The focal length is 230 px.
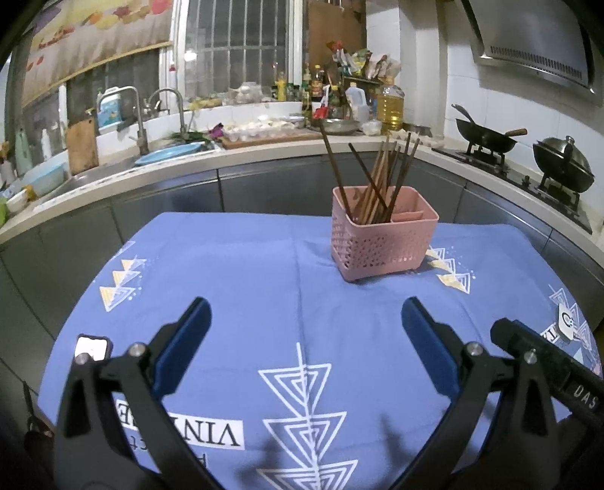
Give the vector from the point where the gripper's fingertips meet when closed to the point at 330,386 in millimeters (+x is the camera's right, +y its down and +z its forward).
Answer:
(28, 130, 90)

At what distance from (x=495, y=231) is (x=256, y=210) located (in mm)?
775

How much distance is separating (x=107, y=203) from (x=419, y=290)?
2.799 feet

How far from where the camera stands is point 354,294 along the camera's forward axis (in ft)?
1.104

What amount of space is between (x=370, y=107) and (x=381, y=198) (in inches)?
40.16

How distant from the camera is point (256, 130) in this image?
30.17 inches

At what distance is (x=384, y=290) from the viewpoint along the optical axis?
34.4 centimetres

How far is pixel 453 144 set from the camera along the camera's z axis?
105.3 centimetres

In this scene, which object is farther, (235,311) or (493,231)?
(493,231)

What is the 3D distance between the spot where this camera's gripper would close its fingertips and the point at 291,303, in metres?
0.199

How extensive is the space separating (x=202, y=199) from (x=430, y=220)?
0.648 meters

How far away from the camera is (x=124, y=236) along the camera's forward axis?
23.77 inches

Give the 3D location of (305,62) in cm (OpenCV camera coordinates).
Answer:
(-0.5, -106.5, 111.1)

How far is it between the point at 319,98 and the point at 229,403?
1.439 metres

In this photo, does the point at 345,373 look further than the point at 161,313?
No

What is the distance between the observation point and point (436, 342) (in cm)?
7.1

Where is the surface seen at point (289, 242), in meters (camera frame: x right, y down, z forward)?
(-0.031, 0.008, 0.438)

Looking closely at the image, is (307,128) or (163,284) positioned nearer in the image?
(163,284)

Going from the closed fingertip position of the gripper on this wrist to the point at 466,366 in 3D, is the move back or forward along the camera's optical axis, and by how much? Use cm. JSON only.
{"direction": "back", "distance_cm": 7.3}

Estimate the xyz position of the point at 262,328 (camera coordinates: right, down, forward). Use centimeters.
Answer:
(-5.7, 11.6, 28.2)

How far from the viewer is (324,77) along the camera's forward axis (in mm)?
1151

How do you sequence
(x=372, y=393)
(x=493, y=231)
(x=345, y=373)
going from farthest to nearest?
(x=493, y=231) → (x=345, y=373) → (x=372, y=393)

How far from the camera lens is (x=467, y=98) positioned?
2.940 ft

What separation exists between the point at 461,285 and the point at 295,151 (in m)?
0.639

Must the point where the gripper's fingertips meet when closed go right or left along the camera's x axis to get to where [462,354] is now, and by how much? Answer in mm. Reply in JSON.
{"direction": "right", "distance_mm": 56}

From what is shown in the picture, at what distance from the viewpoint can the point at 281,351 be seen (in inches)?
10.05

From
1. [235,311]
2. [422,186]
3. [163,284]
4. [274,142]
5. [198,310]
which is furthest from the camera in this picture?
[422,186]
